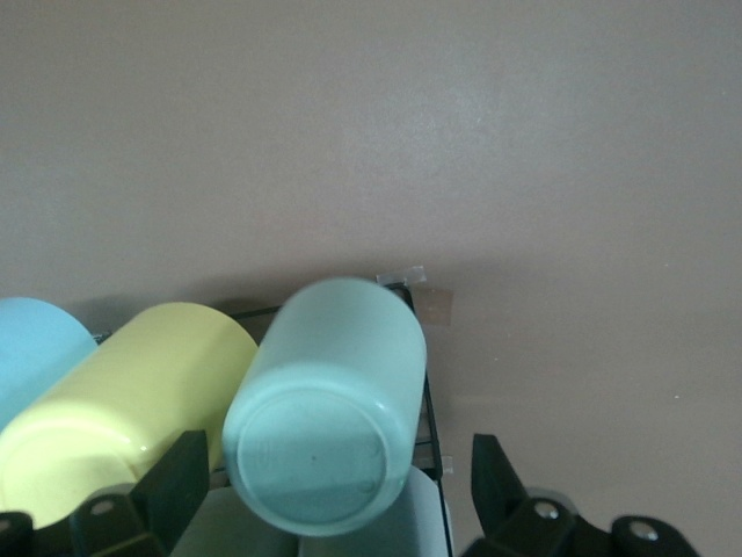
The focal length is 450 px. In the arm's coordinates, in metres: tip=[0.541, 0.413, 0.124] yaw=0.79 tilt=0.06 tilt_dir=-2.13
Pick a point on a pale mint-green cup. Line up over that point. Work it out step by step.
Pale mint-green cup: at (331, 396)
Spot straight below the gripper: (344, 443)
Error right in the picture ≈ -0.001 m
Error up in the picture ≈ 0.027 m
Picture right, in the arm's axes = (cos(yaw), sin(yaw)) = (cos(0.79), sin(0.79)) = (0.704, 0.710)
Picture up, in the arm's axes = (-sin(yaw), cos(yaw)) = (-0.710, 0.704)
Move = error right × picture right + error up × picture up = -0.001 × (0.704, 0.710) + 0.027 × (-0.710, 0.704) = (-0.020, 0.018) m
New position = tip + move = (0.541, 0.413) + (-0.020, 0.018) = (0.521, 0.431) m
Distance to move = √((-0.020)² + 0.018²) = 0.027 m
Lined up before moving (within 0.02 m)? 0.027 ≥ 0.02, so no
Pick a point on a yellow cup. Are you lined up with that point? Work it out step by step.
Yellow cup: at (129, 400)
Spot straight below the gripper: (344, 443)
Error right in the picture ≈ -0.068 m
Error up in the picture ≈ 0.024 m
Picture right, in the arm's axes = (cos(yaw), sin(yaw)) = (cos(0.79), sin(0.79)) = (0.704, 0.710)
Picture up, in the arm's axes = (-sin(yaw), cos(yaw)) = (-0.710, 0.704)
Move = error right × picture right + error up × picture up = -0.068 × (0.704, 0.710) + 0.024 × (-0.710, 0.704) = (-0.065, -0.031) m
New position = tip + move = (0.541, 0.413) + (-0.065, -0.031) = (0.476, 0.382) m
Distance to move = √((-0.065)² + (-0.031)²) = 0.072 m
Lined up (within 0.02 m)? 0.072 ≥ 0.02, so no
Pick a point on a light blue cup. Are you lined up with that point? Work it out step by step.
Light blue cup: at (34, 346)
Spot straight below the gripper: (344, 443)
Error right in the picture ≈ -0.131 m
Error up in the picture ≈ 0.030 m
Picture right, in the arm's axes = (cos(yaw), sin(yaw)) = (cos(0.79), sin(0.79)) = (0.704, 0.710)
Picture up, in the arm's axes = (-sin(yaw), cos(yaw)) = (-0.710, 0.704)
Move = error right × picture right + error up × picture up = -0.131 × (0.704, 0.710) + 0.030 × (-0.710, 0.704) = (-0.114, -0.072) m
New position = tip + move = (0.541, 0.413) + (-0.114, -0.072) = (0.427, 0.341) m
Distance to move = √((-0.114)² + (-0.072)²) = 0.135 m
Lined up (within 0.02 m)? 0.135 ≥ 0.02, so no
